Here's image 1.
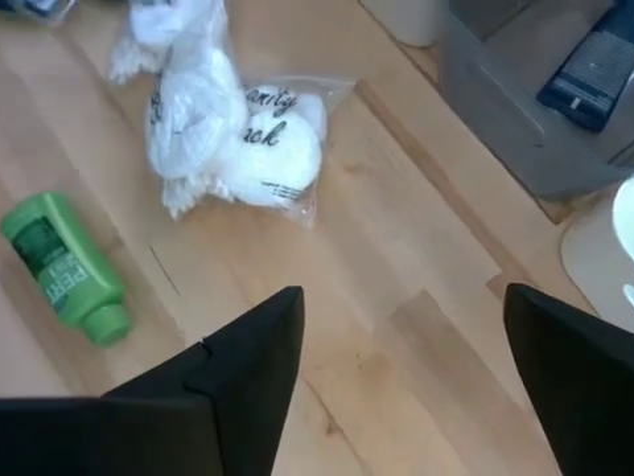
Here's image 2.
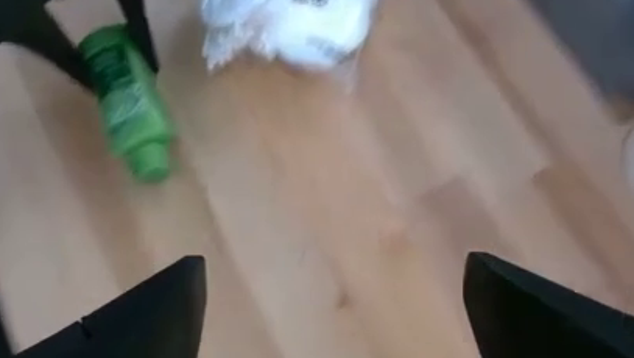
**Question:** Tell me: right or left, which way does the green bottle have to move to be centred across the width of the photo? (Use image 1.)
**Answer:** Right.

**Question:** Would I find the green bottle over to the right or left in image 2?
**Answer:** Left.

